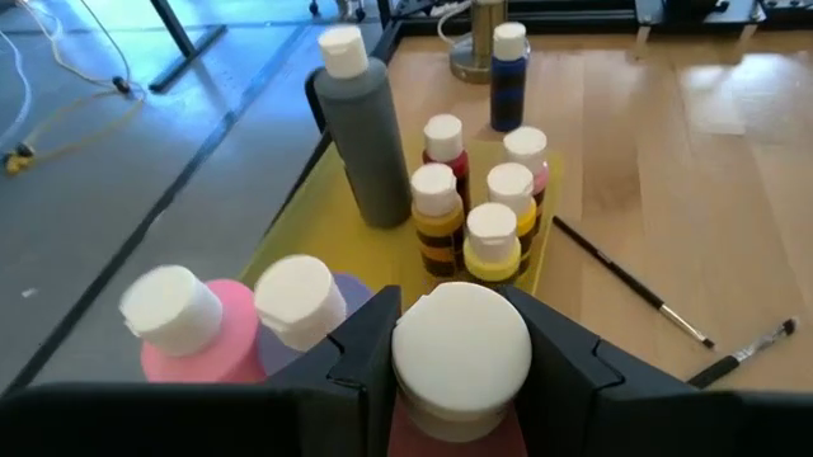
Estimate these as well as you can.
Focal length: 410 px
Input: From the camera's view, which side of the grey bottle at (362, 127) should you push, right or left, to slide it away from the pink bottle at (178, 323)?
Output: Left
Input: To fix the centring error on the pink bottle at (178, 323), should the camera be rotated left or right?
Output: Left
